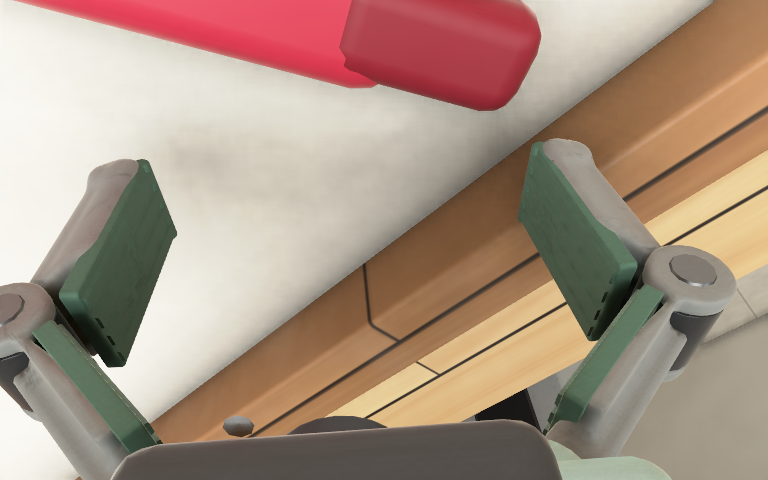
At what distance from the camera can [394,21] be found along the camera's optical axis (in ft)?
0.349

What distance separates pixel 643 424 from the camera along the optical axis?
5.542 ft

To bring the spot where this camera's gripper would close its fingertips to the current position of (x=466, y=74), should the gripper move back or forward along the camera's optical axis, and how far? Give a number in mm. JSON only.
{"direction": "back", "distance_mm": 19}

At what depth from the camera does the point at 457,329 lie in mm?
177

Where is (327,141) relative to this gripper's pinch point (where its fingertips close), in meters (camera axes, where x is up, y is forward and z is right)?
(0.015, 0.021, -0.008)

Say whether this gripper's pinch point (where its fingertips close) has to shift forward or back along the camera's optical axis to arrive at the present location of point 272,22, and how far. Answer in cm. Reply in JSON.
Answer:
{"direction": "back", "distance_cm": 3.0}

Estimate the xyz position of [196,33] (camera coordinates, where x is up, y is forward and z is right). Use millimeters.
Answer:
(43, 106, -39)

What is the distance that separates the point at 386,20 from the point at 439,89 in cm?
2.0

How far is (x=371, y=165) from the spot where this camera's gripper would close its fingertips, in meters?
0.030

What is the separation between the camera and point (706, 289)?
9.0 cm

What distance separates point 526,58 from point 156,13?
7.9 centimetres

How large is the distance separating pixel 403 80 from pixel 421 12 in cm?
1.5

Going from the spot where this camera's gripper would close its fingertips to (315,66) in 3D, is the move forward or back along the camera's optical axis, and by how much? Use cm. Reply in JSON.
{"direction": "back", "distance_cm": 2.2}

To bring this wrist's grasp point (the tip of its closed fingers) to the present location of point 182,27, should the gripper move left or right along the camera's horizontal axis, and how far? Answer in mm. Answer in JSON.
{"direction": "left", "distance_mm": 32}

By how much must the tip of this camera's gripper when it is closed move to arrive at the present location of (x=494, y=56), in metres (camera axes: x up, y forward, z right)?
(0.026, -0.022, 0.033)

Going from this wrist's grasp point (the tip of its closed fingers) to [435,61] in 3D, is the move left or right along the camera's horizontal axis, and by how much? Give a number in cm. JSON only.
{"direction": "right", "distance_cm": 2.0}

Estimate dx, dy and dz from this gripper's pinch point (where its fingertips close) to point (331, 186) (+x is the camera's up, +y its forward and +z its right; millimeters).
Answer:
(3, 32, -8)

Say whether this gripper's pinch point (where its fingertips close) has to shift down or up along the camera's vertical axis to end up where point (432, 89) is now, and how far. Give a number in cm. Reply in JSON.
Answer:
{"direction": "up", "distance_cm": 2.0}

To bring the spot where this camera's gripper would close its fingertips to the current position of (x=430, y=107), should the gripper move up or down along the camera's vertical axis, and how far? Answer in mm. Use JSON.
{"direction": "up", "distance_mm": 25}

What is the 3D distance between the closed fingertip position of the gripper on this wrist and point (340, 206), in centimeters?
3.9
